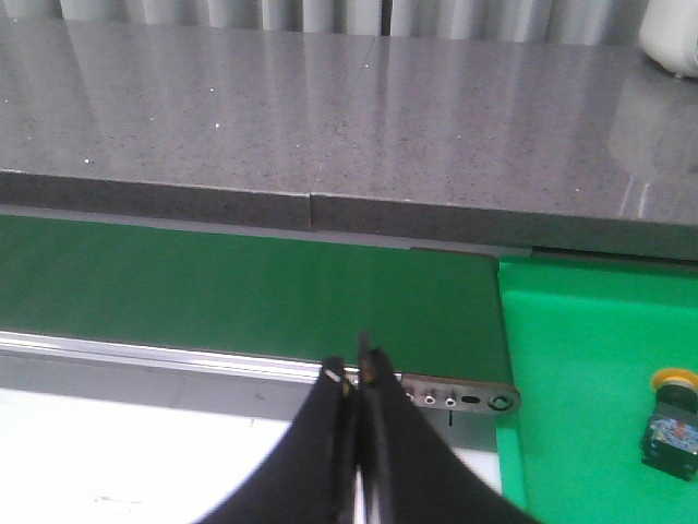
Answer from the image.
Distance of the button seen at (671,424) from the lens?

15.2 inches, roughly.

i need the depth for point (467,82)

Depth: 32.0 inches.

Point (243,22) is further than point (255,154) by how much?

Around 18.6 inches deeper.

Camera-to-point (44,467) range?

About 15.2 inches from the camera.

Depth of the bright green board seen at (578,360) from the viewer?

The camera is 18.8 inches from the bright green board seen at (578,360).

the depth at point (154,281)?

Around 17.7 inches.

